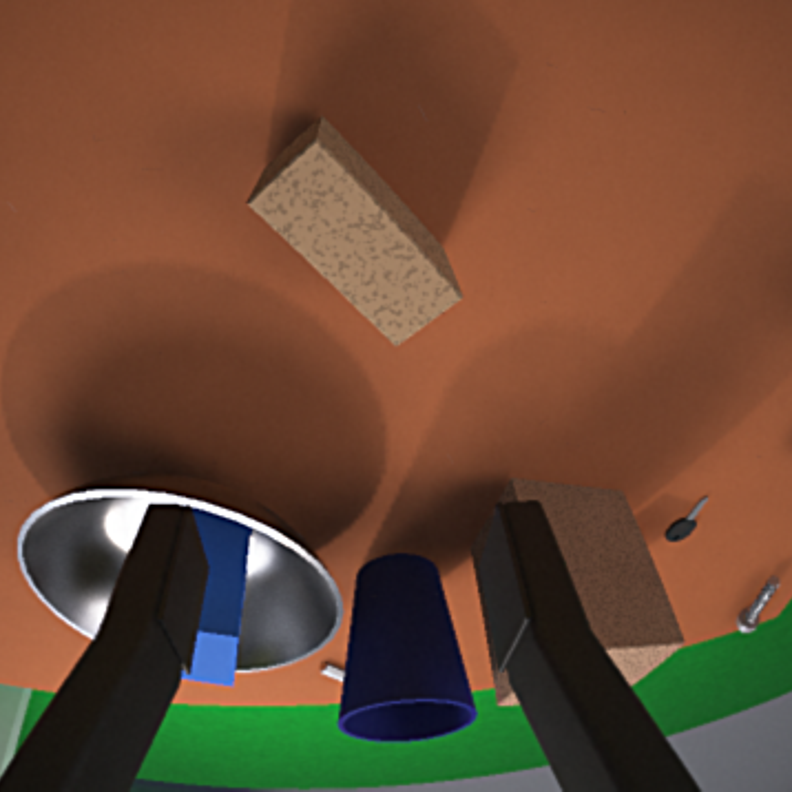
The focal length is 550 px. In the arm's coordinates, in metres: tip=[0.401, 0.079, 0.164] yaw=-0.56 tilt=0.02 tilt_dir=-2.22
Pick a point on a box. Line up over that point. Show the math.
Box: pixel (357, 233)
Spot straight below the gripper: (343, 261)
Offset right in the picture ≈ 0.004 m
Offset up in the picture ≈ 0.027 m
Picture right, in the arm's axes = (cos(yaw), sin(yaw)) = (cos(-0.56), sin(-0.56)) = (0.847, -0.531)
Picture up, in the arm's axes = (-sin(yaw), cos(yaw)) = (0.531, 0.847)
Move = offset right × picture right + offset up × picture up = 0.004 × (0.847, -0.531) + 0.027 × (0.531, 0.847) = (0.018, 0.021) m
Target = tip + move = (0.401, 0.079) + (0.018, 0.021) = (0.419, 0.100) m
Distance to move = √(0.018² + 0.021²) = 0.028 m
Lined up before the move (within 0.02 m)? 0.028 ≥ 0.02, so no
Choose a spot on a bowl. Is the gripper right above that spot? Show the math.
Bowl: pixel (105, 527)
Spot straight below the gripper: (343, 261)
Offset right in the picture ≈ -0.136 m
Offset up in the picture ≈ -0.152 m
Picture right, in the arm's axes = (cos(yaw), sin(yaw)) = (cos(-0.56), sin(-0.56)) = (0.847, -0.531)
Picture up, in the arm's axes = (-sin(yaw), cos(yaw)) = (0.531, 0.847)
Move = offset right × picture right + offset up × picture up = -0.136 × (0.847, -0.531) + (-0.152) × (0.531, 0.847) = (-0.196, -0.057) m
Target = tip + move = (0.401, 0.079) + (-0.196, -0.057) = (0.205, 0.022) m
Distance to move = √((-0.196)² + (-0.057)²) = 0.204 m
Lined up (within 0.02 m)? 0.204 ≥ 0.02, so no
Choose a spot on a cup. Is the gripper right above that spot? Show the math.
Cup: pixel (403, 655)
Spot straight below the gripper: (343, 261)
Offset right in the picture ≈ 0.028 m
Offset up in the picture ≈ -0.171 m
Picture right, in the arm's axes = (cos(yaw), sin(yaw)) = (cos(-0.56), sin(-0.56)) = (0.847, -0.531)
Picture up, in the arm's axes = (-sin(yaw), cos(yaw)) = (0.531, 0.847)
Move = offset right × picture right + offset up × picture up = 0.028 × (0.847, -0.531) + (-0.171) × (0.531, 0.847) = (-0.067, -0.160) m
Target = tip + move = (0.401, 0.079) + (-0.067, -0.160) = (0.334, -0.081) m
Distance to move = √((-0.067)² + (-0.160)²) = 0.173 m
Lined up (within 0.02 m)? 0.173 ≥ 0.02, so no
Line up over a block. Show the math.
Block: pixel (222, 596)
Spot straight below the gripper: (343, 261)
Offset right in the picture ≈ -0.057 m
Offset up in the picture ≈ -0.136 m
Picture right, in the arm's axes = (cos(yaw), sin(yaw)) = (cos(-0.56), sin(-0.56)) = (0.847, -0.531)
Picture up, in the arm's axes = (-sin(yaw), cos(yaw)) = (0.531, 0.847)
Move = offset right × picture right + offset up × picture up = -0.057 × (0.847, -0.531) + (-0.136) × (0.531, 0.847) = (-0.120, -0.085) m
Target = tip + move = (0.401, 0.079) + (-0.120, -0.085) = (0.281, -0.006) m
Distance to move = √((-0.120)² + (-0.085)²) = 0.147 m
Lined up before the move (within 0.02 m)? 0.147 ≥ 0.02, so no
